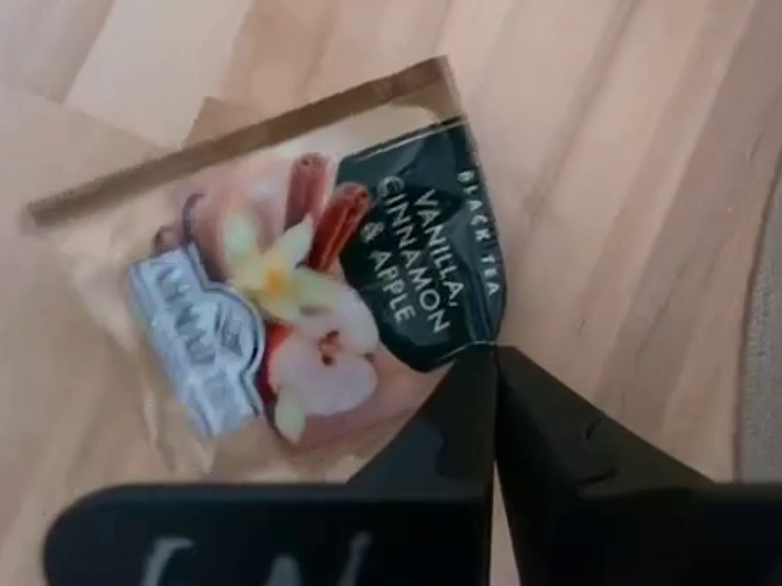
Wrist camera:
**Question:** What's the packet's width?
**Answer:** 6.8 cm.

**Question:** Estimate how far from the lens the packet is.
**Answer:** 9.7 cm.

